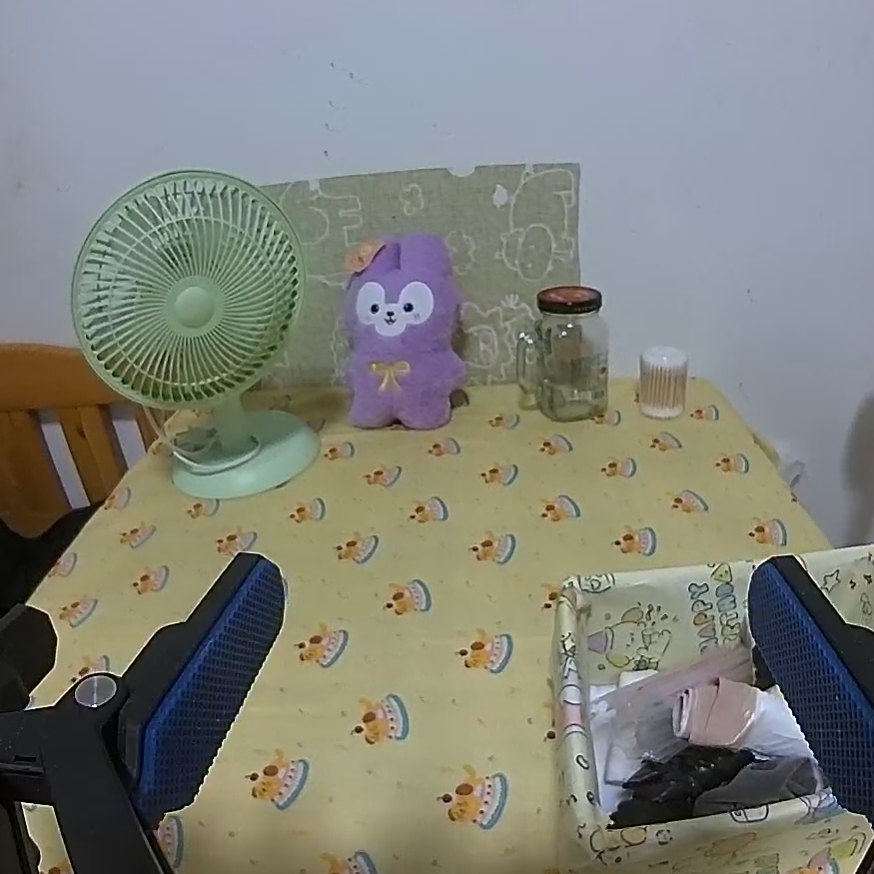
The width across the purple bunny works out to 13 cm.
Measured along its longest side, the purple bunny is about 22 cm.
Looking through the camera, the box is about 18 cm away.
In terms of distance to the camera, between the green fan and the purple bunny the larger belongs to the purple bunny.
